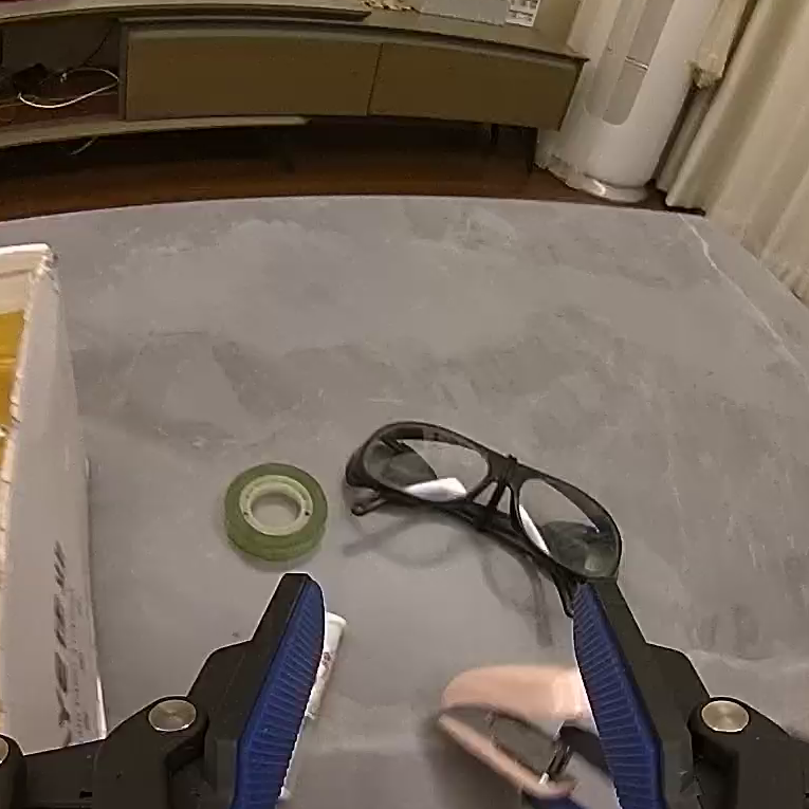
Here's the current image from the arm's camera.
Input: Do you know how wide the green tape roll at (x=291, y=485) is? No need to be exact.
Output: ~2 in
